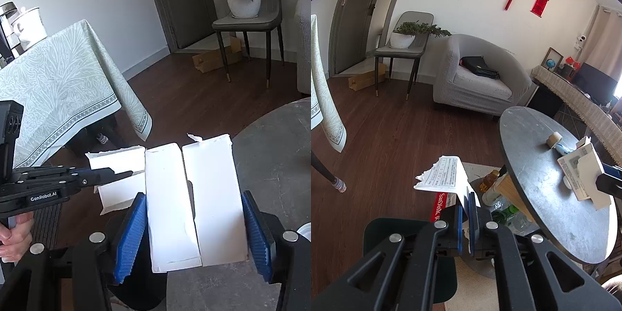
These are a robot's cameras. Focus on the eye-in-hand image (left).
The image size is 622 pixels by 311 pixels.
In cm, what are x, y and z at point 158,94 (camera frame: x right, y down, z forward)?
(1.4, -46.5, 158.7)

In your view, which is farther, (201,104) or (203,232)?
(201,104)

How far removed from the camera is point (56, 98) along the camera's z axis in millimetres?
531

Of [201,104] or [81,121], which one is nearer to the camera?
[81,121]

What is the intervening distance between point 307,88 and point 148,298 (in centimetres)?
109.8

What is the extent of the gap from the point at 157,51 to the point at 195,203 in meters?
2.330

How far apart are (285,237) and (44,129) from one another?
1.956 ft

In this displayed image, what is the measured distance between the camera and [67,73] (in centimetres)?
51.6

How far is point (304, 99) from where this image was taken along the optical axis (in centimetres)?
26.3

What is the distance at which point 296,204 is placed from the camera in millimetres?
171

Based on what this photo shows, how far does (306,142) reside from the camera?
0.213 metres

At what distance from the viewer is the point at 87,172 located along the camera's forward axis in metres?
0.227

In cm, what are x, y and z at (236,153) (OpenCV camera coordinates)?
(9.8, -0.2, 24.5)

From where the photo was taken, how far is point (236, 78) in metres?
1.379

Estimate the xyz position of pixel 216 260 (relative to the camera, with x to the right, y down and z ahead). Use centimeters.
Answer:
(2.7, 5.1, 9.0)

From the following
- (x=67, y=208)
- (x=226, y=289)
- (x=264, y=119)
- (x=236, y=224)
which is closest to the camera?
(x=236, y=224)

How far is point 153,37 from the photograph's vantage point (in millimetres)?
2037

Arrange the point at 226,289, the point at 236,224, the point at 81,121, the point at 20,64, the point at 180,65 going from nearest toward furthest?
the point at 236,224
the point at 226,289
the point at 20,64
the point at 81,121
the point at 180,65

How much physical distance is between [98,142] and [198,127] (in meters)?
0.647

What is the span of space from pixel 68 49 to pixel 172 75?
1400 millimetres

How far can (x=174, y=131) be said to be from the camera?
1.187m

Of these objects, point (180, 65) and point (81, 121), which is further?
point (180, 65)

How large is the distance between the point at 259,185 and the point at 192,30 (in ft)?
8.329
